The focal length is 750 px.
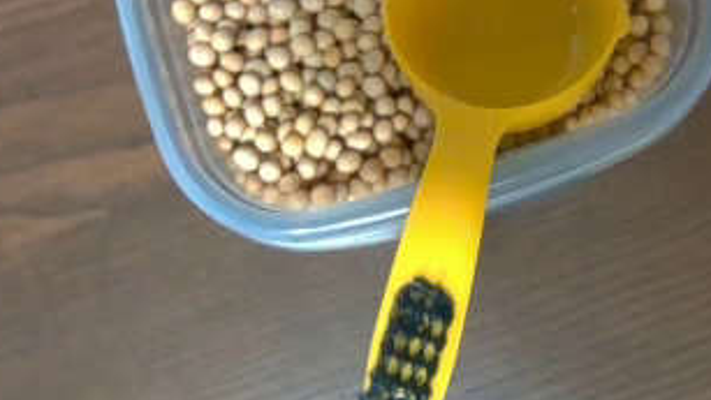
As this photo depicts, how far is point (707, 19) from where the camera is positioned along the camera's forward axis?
0.620 feet

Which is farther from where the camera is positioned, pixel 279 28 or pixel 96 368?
pixel 96 368

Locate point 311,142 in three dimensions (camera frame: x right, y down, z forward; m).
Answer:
(-0.012, -0.016, 0.220)

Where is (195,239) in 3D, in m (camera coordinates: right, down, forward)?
(-0.058, 0.015, 0.284)

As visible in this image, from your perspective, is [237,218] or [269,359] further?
[269,359]

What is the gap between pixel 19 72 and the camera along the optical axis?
300 millimetres

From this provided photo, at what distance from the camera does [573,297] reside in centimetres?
25.9

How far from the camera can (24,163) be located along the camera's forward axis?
0.297 metres

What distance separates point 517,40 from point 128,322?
0.570ft

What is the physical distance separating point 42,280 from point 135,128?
67mm

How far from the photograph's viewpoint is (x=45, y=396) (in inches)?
11.38

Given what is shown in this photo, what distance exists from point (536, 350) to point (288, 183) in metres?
0.110

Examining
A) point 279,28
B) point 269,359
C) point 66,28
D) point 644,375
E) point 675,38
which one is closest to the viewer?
point 675,38

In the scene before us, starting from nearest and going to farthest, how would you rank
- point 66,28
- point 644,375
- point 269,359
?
point 644,375 < point 269,359 < point 66,28

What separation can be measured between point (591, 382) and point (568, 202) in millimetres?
65

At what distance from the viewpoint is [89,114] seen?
0.294 m

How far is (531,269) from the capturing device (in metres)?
0.263

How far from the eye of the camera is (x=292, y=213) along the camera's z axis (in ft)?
0.693

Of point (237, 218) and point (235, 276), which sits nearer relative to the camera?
point (237, 218)

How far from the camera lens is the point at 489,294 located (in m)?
0.265

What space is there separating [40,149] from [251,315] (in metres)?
0.102

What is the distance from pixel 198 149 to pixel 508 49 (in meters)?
0.092

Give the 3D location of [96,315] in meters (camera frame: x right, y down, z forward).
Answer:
(-0.095, 0.043, 0.288)
